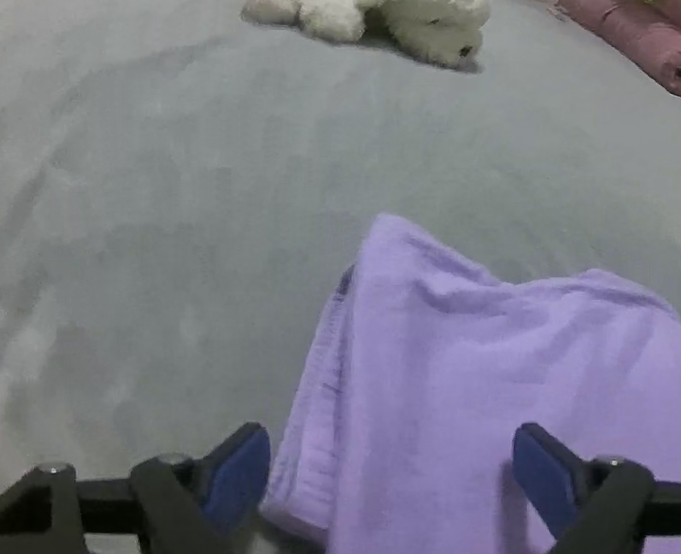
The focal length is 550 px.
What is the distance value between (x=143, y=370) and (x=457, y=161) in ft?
0.86

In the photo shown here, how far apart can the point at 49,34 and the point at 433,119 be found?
367 millimetres

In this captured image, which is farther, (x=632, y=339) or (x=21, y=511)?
(x=632, y=339)

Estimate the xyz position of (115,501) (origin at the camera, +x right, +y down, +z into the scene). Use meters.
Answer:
(-0.039, 0.037, 0.083)

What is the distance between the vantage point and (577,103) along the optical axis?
59.0 centimetres

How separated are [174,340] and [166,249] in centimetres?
5.3

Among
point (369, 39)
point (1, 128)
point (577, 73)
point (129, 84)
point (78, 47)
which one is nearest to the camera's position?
point (1, 128)

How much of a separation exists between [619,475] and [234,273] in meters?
0.18

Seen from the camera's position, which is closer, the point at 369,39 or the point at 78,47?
the point at 78,47

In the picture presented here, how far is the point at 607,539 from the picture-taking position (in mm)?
65

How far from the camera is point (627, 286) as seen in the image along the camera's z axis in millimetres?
257

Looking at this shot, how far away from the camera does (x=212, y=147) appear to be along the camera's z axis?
1.015ft

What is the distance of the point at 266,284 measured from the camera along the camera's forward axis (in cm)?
23.0

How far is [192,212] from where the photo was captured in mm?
257

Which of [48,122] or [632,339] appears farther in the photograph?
[48,122]

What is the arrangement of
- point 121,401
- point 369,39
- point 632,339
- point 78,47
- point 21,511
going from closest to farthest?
point 21,511 < point 121,401 < point 632,339 < point 78,47 < point 369,39

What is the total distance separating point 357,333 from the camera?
17.3 cm

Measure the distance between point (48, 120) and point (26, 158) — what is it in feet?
0.16

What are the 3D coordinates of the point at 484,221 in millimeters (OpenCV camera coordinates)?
(83, -32, 311)

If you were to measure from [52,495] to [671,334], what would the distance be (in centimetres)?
26.0

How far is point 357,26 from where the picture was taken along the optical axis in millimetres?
525

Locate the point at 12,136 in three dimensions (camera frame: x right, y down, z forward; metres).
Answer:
(-0.200, -0.086, 0.282)

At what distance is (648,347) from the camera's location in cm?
21.9
